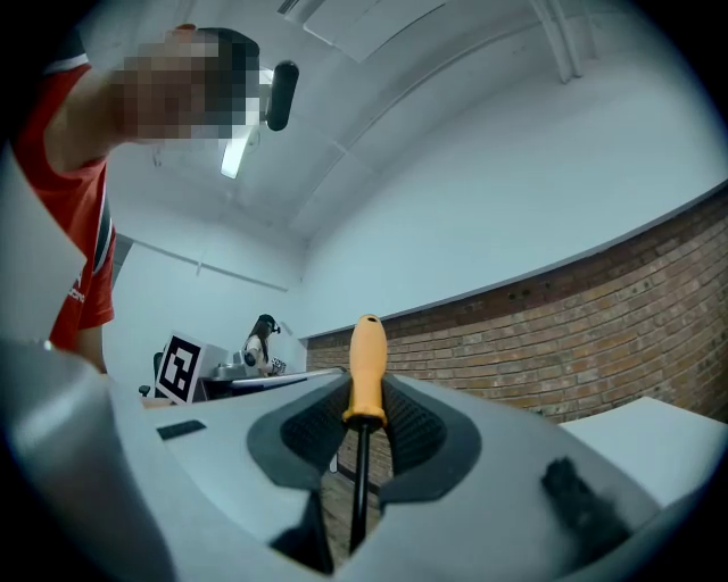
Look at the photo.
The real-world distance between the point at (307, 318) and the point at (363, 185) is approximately 188 cm.
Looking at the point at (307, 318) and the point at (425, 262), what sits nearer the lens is the point at (425, 262).
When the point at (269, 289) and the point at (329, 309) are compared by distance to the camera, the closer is the point at (329, 309).
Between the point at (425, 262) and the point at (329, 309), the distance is 113 cm.
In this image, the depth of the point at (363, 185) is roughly 204 cm.
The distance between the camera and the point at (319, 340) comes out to 206 cm.
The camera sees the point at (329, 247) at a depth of 223 cm.
